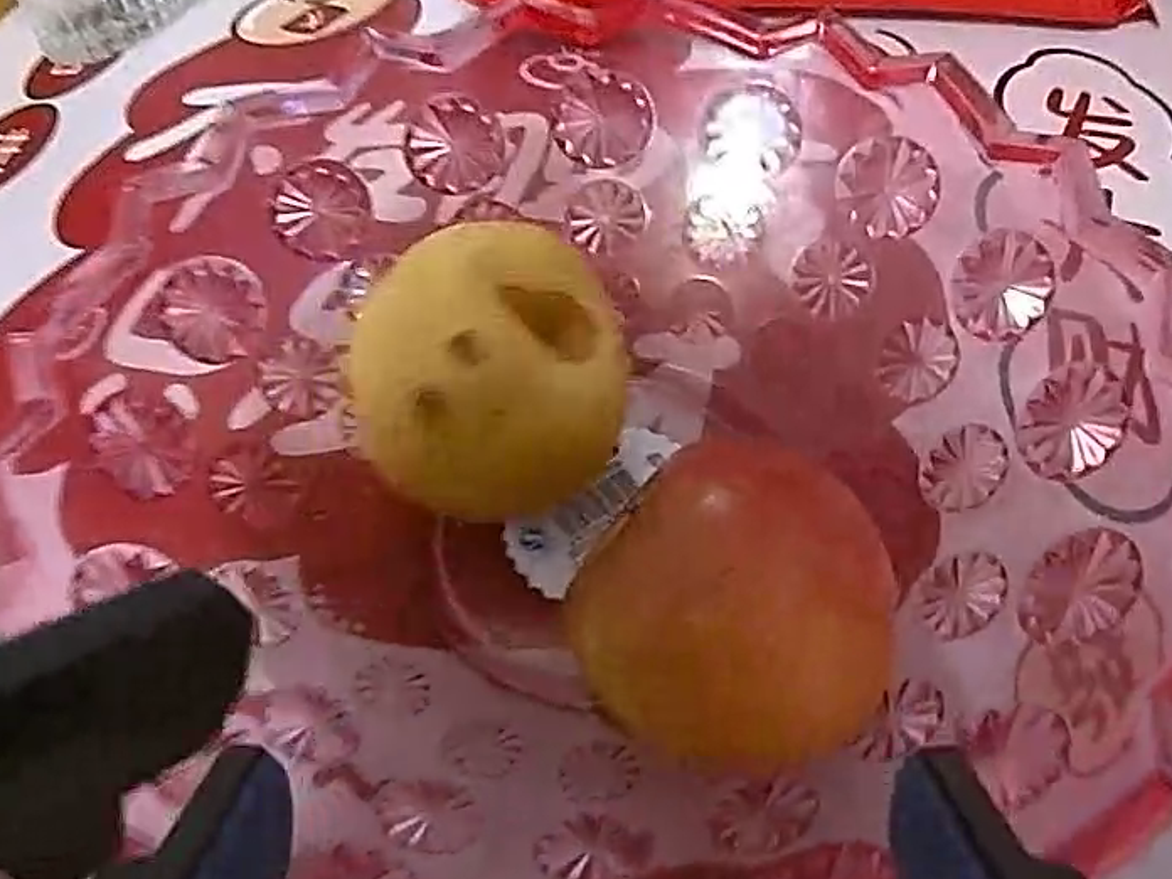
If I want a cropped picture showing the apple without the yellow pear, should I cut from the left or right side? Left.
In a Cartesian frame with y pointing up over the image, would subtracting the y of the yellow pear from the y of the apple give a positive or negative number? Negative.
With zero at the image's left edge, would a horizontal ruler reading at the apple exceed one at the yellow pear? Yes.
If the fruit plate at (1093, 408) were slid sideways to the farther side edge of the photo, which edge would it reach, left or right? Left.
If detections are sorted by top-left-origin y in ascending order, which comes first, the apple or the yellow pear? The yellow pear.
